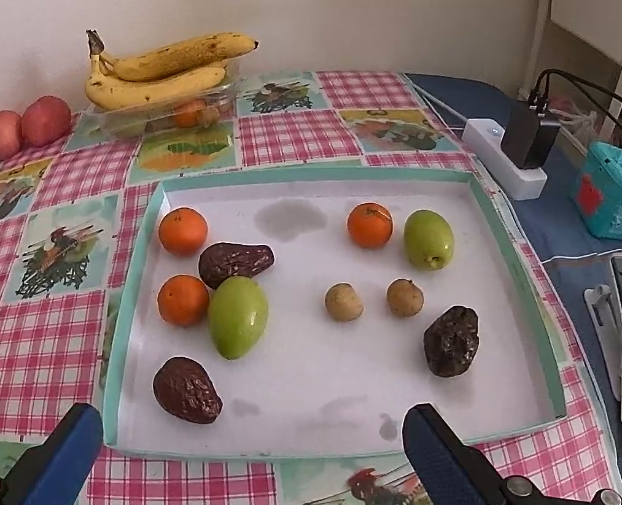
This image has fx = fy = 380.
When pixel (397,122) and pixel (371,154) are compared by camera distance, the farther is pixel (397,122).
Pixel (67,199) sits 35 cm from the camera.
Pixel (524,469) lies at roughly 19 cm from the camera.
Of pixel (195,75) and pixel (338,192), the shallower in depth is pixel (338,192).
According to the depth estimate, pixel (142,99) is 37 cm from the camera.
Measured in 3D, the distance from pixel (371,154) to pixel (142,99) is 26 cm.
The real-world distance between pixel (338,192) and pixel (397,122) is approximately 17 cm.
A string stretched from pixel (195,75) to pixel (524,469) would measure 49 cm.
